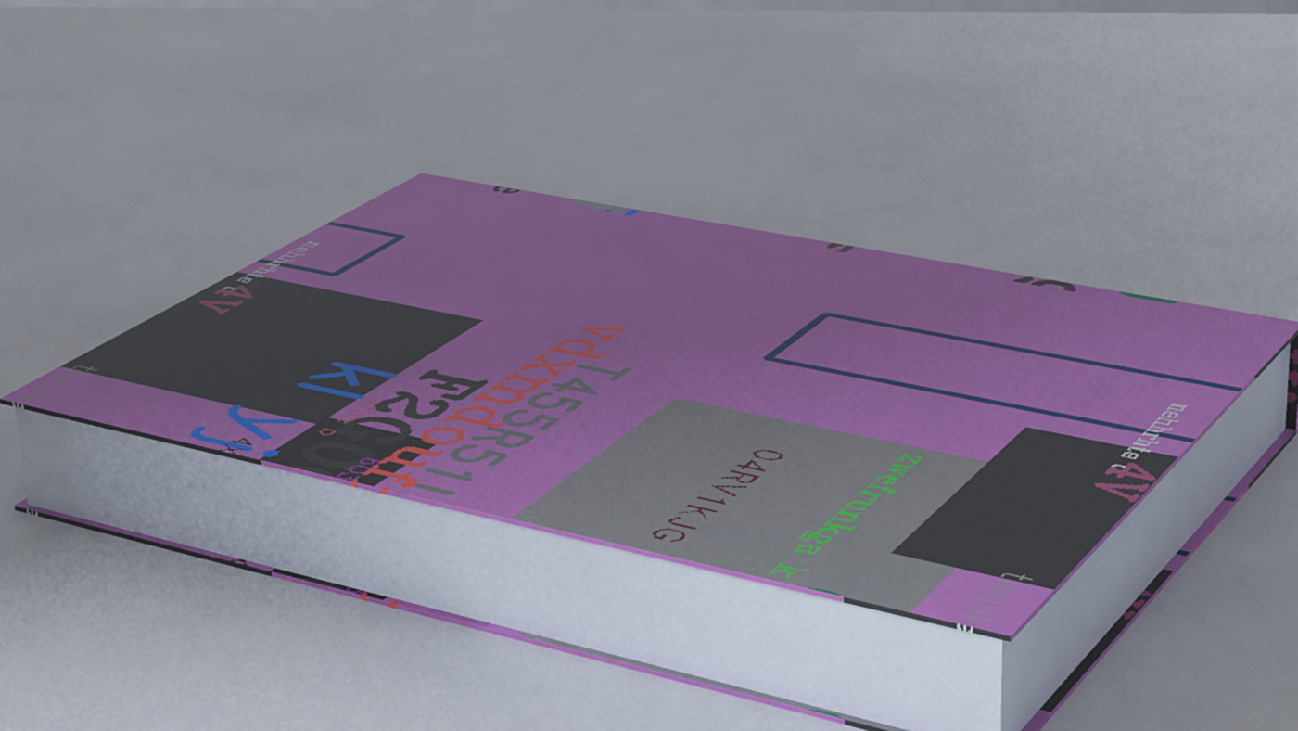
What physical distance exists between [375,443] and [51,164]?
24.7 centimetres

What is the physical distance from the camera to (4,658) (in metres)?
0.48

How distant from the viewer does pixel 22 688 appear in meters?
0.47

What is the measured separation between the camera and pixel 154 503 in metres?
0.51

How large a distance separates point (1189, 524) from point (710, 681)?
0.10 meters

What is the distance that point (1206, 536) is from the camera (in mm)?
505

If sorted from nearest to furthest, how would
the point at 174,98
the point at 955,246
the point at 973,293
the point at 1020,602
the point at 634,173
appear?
1. the point at 1020,602
2. the point at 973,293
3. the point at 955,246
4. the point at 634,173
5. the point at 174,98

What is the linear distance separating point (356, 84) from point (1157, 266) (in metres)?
0.24

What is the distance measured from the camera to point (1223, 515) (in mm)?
511

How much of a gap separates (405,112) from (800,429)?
0.891 ft

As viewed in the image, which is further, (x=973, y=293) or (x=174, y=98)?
(x=174, y=98)

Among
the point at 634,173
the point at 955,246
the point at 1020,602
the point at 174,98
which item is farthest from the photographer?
the point at 174,98

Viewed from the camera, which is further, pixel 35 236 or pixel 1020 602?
pixel 35 236

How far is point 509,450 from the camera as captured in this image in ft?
1.62

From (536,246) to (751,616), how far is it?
0.15 metres

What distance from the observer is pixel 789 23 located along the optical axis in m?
0.81

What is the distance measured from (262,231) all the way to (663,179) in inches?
3.83

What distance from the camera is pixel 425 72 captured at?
77.5 centimetres

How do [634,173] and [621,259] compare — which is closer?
[621,259]

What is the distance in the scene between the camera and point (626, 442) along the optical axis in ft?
1.63

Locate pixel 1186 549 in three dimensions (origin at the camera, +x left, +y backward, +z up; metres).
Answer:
(-0.094, -0.499, -0.032)

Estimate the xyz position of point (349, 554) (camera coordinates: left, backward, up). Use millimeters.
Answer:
(52, -494, -33)

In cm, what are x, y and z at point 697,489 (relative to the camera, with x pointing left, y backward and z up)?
(-0.8, -47.8, -2.1)
